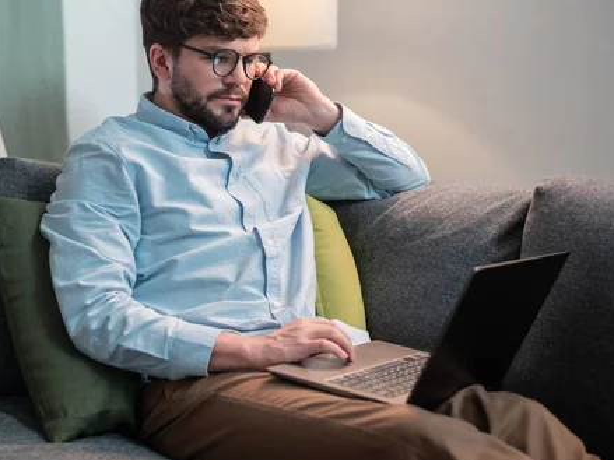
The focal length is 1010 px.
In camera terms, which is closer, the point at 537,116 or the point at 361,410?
the point at 361,410

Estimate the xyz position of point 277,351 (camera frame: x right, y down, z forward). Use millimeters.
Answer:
(-46, 190, 1575)

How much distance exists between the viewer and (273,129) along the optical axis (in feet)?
6.66

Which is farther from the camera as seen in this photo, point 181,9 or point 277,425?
point 181,9

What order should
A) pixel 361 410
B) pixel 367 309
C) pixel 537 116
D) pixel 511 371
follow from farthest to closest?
pixel 537 116
pixel 367 309
pixel 511 371
pixel 361 410

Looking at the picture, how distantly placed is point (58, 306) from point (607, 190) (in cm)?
93

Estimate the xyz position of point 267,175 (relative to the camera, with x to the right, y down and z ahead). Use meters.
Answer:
(-0.07, -0.10, 1.91)

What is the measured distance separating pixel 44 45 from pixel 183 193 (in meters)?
1.82

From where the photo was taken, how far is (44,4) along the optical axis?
340 centimetres

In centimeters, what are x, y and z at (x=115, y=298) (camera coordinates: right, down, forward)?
(-31, 11, 160)

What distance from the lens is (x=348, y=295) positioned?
6.34ft

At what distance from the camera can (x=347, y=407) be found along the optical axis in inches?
54.9

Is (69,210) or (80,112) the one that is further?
(80,112)

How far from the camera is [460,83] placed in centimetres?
309

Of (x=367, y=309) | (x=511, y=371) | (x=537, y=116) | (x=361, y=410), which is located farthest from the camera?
(x=537, y=116)

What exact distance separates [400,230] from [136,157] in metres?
0.54

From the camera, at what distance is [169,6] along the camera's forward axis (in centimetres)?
184

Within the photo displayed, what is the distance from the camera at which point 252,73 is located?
1.87 meters

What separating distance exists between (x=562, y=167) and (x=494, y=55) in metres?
0.39

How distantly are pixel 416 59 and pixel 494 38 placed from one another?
0.26 metres

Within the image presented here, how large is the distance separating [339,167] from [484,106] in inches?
44.2

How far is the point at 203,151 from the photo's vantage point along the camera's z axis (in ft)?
6.18

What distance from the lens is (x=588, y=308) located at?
1.59 metres
